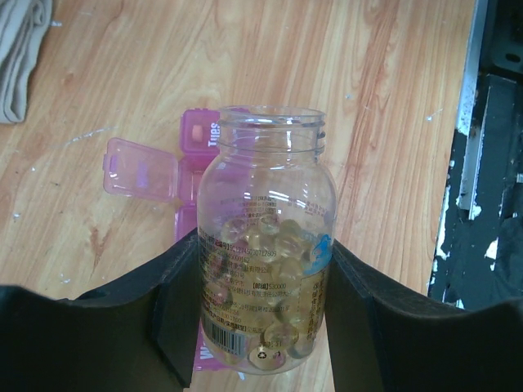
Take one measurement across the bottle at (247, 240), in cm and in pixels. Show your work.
Real size ≈ 4.8 cm
Edge pixels: (198, 240), (333, 240)
Size in the image = 333 - 198 = 135 px
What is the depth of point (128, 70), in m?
0.213
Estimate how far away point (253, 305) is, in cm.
10.6
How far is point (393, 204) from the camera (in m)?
0.207
